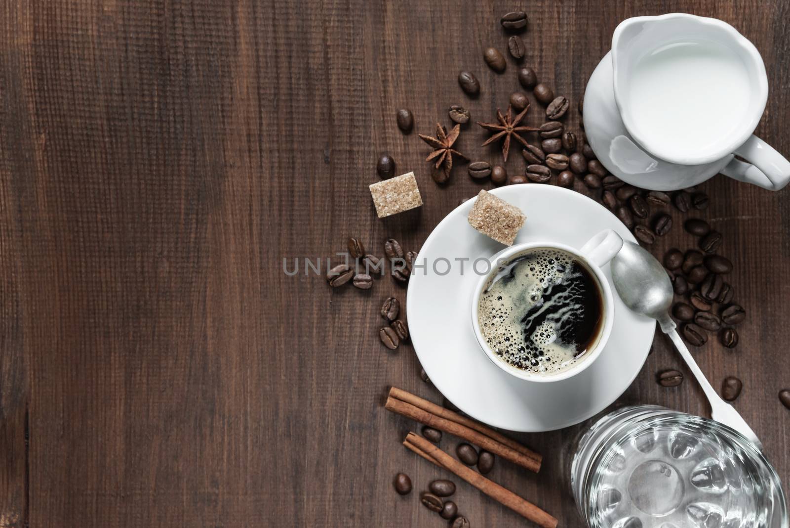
I'm about to grab the white saucer. How wide is it (centimeters)? Return JSON. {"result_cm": 11.8}
The cinnamon stick near (461, 432) — how long is it (centimeters)? Return JSON. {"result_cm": 8.6}
is the star anise near (507, 129) over 6 centimeters wide
Return JSON. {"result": false}
I'm wondering whether the black coffee in cup near (542, 311) is less wide than 3 centimeters. Return JSON. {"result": false}
For my lab report, what is the width of the brown sugar cube near (496, 218) (centimeters)? Return JSON. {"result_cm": 1.8}
How wide is the white coffee cup near (592, 262) where the fingers would close on it (centimeters)? Return JSON. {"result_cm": 6.2}
